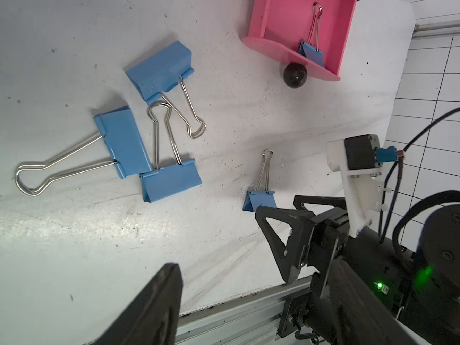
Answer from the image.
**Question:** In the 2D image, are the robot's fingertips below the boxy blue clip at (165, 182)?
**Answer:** yes

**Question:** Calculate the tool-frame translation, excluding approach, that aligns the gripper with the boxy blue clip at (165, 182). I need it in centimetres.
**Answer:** 7.3 centimetres left / 4.2 centimetres down

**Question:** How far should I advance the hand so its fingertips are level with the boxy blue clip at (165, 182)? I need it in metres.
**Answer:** 0.112 metres

